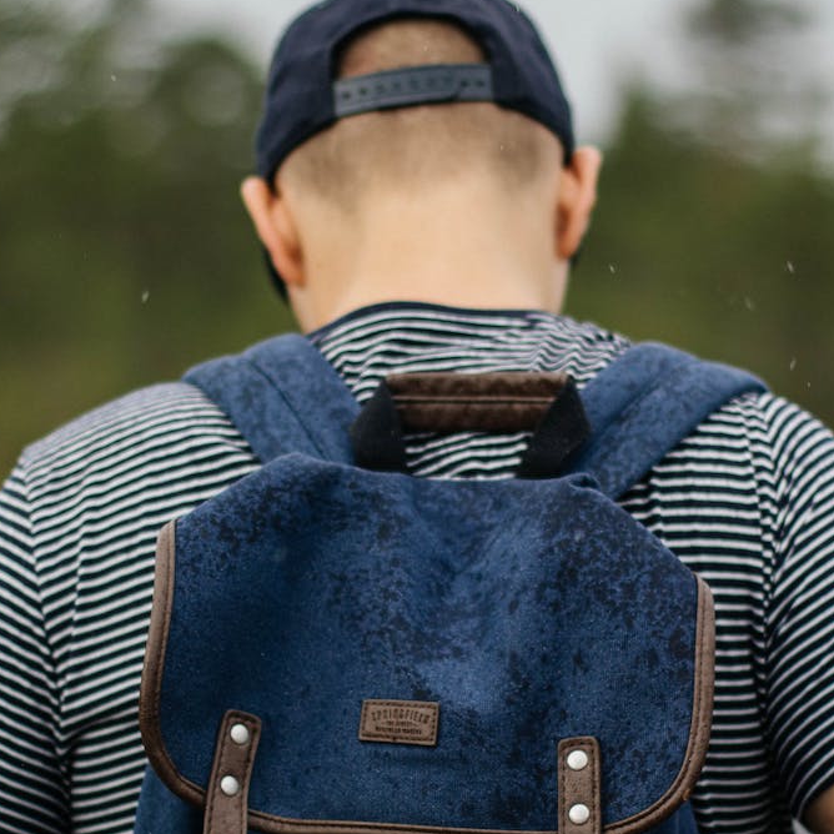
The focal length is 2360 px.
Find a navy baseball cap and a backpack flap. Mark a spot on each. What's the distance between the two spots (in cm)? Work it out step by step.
Navy baseball cap: pixel (413, 85), depth ≈ 119.9 cm
Backpack flap: pixel (426, 656), depth ≈ 99.4 cm
Offset across the image ≈ 27.9 cm
Depth offset = 119.9 − 99.4 = 20.5 cm
Straight-line distance = √(offset across the image² + depth offset²) = √(27.9² + 20.5²) = 34.6 cm
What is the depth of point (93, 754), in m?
1.096
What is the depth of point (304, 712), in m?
1.001
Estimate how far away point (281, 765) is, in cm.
99.7
